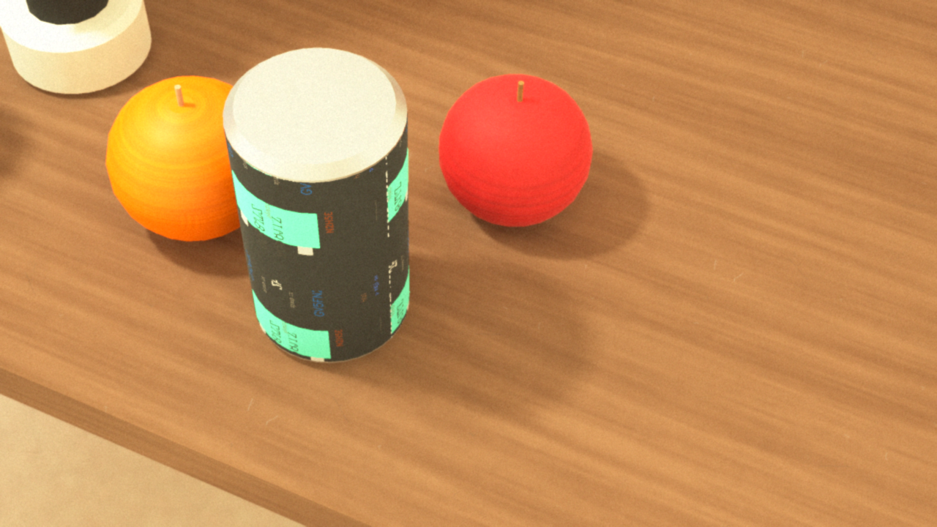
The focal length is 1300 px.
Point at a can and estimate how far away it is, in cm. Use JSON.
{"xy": [322, 200], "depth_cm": 45.7}
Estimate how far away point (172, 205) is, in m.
0.538
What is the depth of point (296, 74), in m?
0.474
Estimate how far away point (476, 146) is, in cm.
54.9
